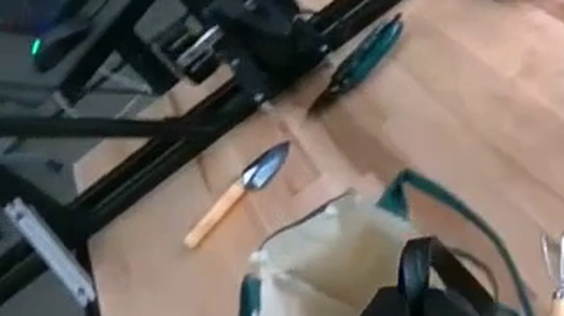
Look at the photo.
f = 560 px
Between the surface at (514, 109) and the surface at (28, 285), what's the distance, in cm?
Best guess: 69.0 cm.
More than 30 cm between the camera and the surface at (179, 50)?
Yes
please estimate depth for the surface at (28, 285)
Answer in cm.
Approximately 82.6 cm.
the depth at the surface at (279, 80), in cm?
Approximately 78.4 cm.
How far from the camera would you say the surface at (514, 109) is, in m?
0.557 m or so.
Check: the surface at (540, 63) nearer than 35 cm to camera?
No
